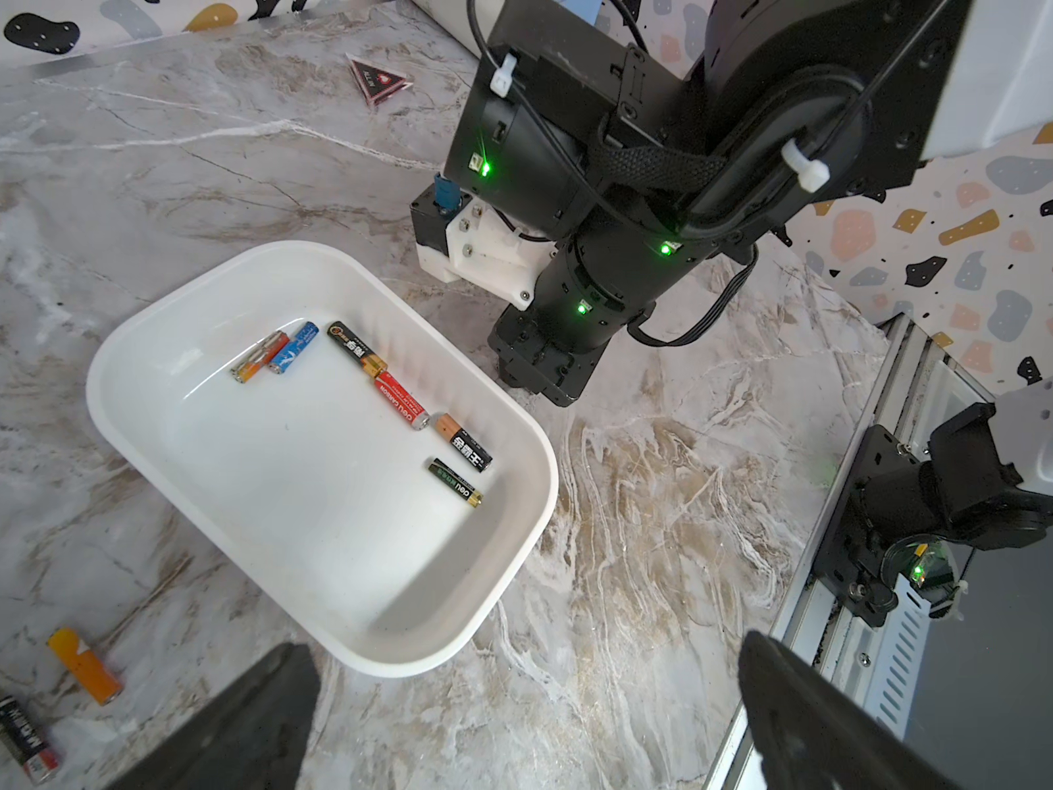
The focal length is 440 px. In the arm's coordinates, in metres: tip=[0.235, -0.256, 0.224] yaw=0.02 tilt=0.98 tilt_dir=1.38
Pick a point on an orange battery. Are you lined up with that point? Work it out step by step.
Orange battery: pixel (68, 646)
Where the gripper would land if lowered straight down: (438, 662)
Offset right in the image ≈ -0.181 m
Offset up in the image ≈ 0.008 m
Image right, in the arm's axes = (cos(yaw), sin(yaw)) = (cos(0.02), sin(0.02)) = (1.000, 0.020)
Image up, in the arm's axes = (-sin(yaw), cos(yaw)) = (-0.020, 1.000)
Move = offset right * image right + offset up * image up = -0.181 * (1.000, 0.020) + 0.008 * (-0.020, 1.000) = (-0.181, 0.004) m
New position = tip + move = (0.235, -0.256) + (-0.181, 0.004) = (0.054, -0.252) m
Length of the move = sqrt((-0.181)^2 + 0.004^2) = 0.181 m
Lined up (within 0.02 m)? 0.181 >= 0.02, so no
